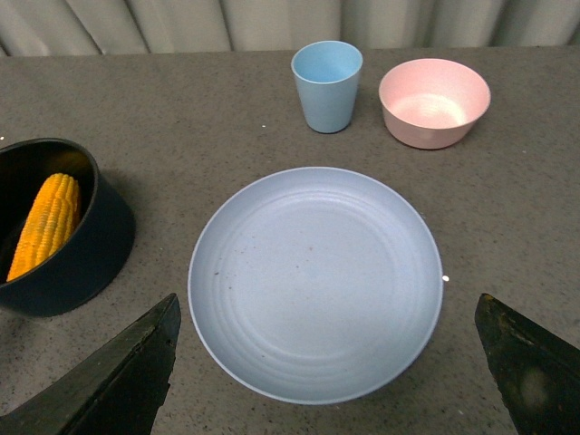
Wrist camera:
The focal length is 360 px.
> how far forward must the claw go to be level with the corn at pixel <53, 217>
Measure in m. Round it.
0.24 m ahead.
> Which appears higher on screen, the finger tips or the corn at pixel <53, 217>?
In the image, the corn at pixel <53, 217> appears higher than the finger tips.
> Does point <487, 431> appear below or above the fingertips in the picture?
In the picture, point <487, 431> is below the fingertips.
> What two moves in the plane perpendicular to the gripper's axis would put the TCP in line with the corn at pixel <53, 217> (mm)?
It's 248 mm left and 108 mm down.
